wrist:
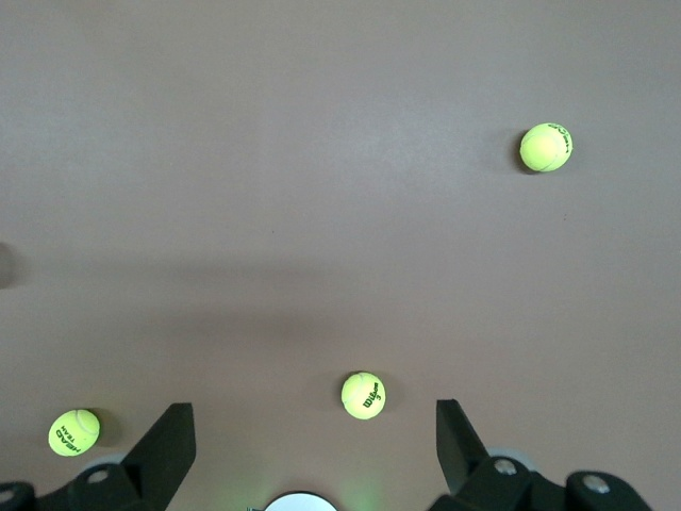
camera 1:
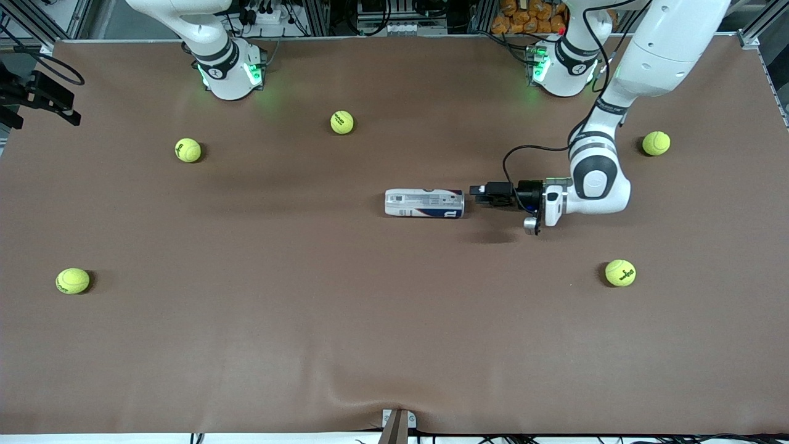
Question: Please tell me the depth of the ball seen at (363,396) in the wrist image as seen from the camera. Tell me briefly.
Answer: Looks like 61.6 centimetres.

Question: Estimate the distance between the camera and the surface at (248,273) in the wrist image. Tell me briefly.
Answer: About 64.7 centimetres from the camera.

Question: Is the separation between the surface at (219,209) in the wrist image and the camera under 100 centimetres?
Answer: yes

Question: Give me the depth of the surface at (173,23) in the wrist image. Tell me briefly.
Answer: That's 59.1 centimetres.

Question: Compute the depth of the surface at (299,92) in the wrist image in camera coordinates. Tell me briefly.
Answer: About 60.4 centimetres.

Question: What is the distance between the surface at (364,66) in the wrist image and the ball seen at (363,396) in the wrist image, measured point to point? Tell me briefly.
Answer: Just about 48.7 centimetres.

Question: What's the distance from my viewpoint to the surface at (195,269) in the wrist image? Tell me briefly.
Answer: Roughly 64.6 centimetres.

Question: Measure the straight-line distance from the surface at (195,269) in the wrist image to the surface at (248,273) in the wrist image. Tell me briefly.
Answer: Around 8.4 centimetres, point to point.

